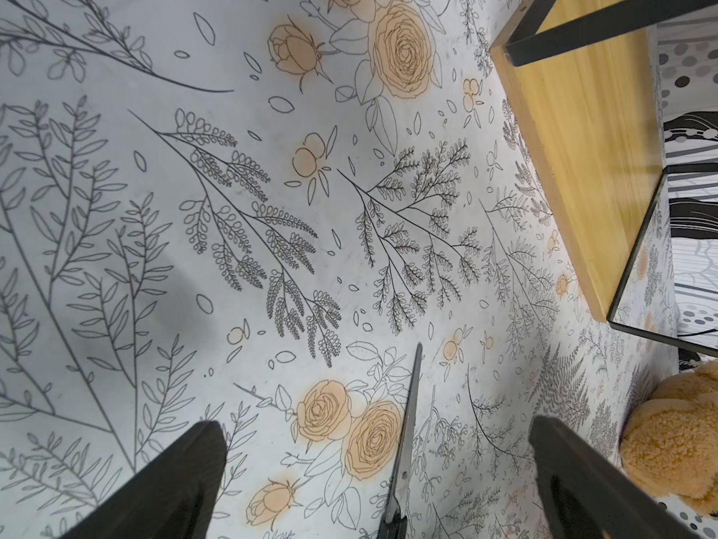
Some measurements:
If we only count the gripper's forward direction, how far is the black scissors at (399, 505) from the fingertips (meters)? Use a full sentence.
The approach-axis offset between the TCP and the black scissors at (399, 505) is 0.046 m.

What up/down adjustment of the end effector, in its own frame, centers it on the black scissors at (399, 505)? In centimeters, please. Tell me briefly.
The gripper should go 12.4 cm down.

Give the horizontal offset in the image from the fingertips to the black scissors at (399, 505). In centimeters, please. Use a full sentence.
The horizontal offset in the image from the tool tip to the black scissors at (399, 505) is 1.7 cm to the right.

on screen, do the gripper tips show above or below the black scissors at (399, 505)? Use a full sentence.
In the picture, the gripper tips are above the black scissors at (399, 505).

